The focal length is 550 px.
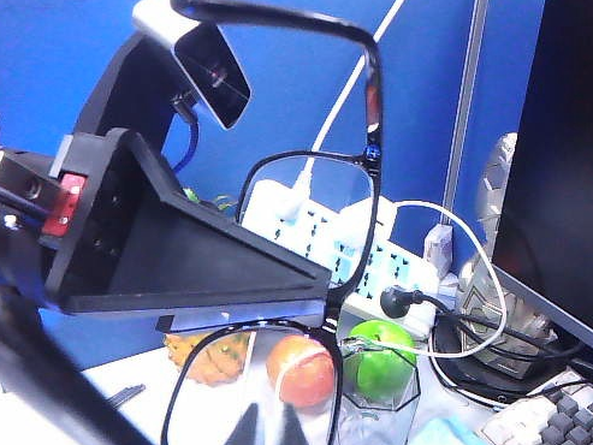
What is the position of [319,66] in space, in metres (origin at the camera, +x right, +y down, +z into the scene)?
(0.025, -0.170, 0.590)

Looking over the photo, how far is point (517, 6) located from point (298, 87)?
0.269m

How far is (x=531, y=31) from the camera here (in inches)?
23.46

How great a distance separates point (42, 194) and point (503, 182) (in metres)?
0.479

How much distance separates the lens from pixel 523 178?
46.5 centimetres

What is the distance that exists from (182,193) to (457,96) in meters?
0.600

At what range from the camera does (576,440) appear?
510mm

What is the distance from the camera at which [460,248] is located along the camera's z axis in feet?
2.631

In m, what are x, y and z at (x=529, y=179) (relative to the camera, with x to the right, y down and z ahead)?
(0.200, -0.036, 0.460)

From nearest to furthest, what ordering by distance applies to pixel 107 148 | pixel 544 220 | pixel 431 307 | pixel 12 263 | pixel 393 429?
pixel 107 148 → pixel 12 263 → pixel 544 220 → pixel 393 429 → pixel 431 307

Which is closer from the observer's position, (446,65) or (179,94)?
(179,94)

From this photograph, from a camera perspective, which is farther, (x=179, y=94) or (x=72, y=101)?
(x=72, y=101)

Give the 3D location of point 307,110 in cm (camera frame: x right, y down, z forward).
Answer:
(1.2, -12.6, 60.9)

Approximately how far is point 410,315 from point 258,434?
59.2 cm

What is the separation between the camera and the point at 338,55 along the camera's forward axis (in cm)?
59.5

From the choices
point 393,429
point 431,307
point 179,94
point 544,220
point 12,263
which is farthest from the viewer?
point 431,307

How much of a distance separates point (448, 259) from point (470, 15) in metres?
0.343

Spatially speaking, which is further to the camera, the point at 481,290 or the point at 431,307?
the point at 431,307

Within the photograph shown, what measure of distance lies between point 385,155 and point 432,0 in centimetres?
19.4

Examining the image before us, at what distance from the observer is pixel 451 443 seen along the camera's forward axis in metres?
0.511

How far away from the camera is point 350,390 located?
588mm

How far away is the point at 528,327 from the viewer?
56.9 cm

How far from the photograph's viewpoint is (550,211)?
0.448 m
